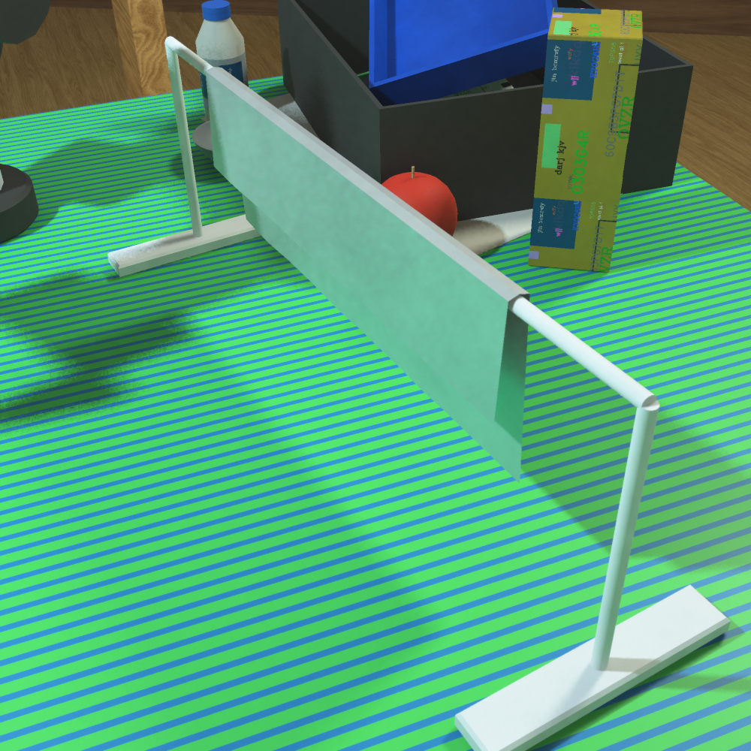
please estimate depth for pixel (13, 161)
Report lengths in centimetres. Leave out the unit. 104.0
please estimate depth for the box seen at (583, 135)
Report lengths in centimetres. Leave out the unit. 76.9
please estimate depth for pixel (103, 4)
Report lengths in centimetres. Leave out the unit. 385.2
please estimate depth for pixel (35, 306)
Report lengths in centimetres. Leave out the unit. 81.3
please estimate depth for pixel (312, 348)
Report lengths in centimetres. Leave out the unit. 75.8
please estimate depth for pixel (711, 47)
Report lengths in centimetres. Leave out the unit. 337.4
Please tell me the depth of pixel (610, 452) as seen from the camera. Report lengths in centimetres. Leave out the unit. 65.6
